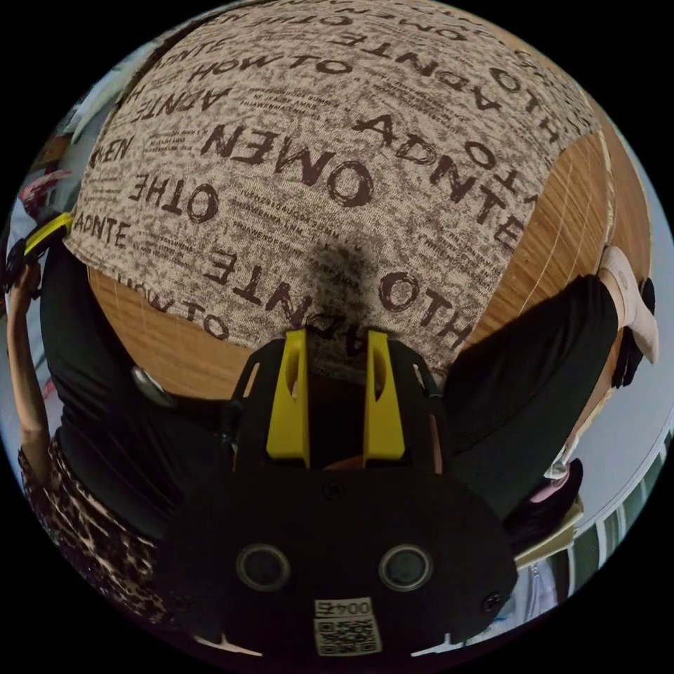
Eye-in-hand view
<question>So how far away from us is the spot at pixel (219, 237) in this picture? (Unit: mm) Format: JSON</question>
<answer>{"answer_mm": 166}</answer>
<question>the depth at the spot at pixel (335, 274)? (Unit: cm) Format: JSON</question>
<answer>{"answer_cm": 18.3}</answer>
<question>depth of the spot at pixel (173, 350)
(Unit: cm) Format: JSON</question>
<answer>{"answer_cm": 23.9}</answer>
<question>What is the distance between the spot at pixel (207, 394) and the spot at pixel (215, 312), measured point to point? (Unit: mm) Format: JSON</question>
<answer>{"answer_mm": 161}</answer>
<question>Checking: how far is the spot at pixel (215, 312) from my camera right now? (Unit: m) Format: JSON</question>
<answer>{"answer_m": 0.206}</answer>
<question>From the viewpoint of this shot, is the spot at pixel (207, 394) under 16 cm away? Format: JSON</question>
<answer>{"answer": false}</answer>
